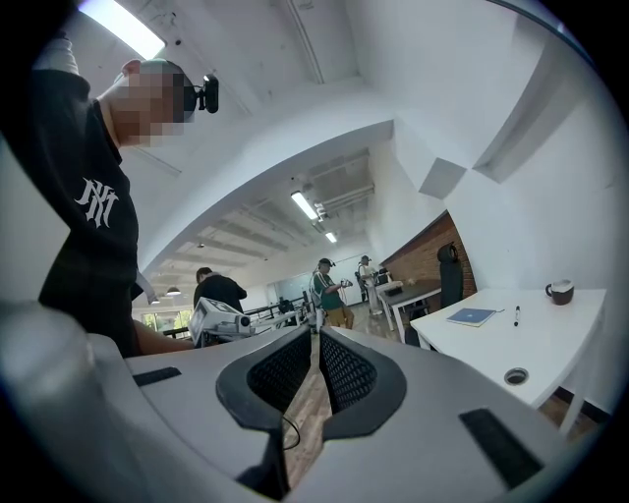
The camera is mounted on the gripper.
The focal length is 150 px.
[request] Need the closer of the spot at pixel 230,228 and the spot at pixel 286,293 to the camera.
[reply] the spot at pixel 230,228
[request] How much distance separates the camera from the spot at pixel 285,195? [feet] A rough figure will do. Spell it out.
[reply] ten feet
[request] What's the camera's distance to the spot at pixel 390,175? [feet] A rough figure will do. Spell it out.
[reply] six feet
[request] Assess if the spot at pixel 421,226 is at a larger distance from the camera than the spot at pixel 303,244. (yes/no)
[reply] no
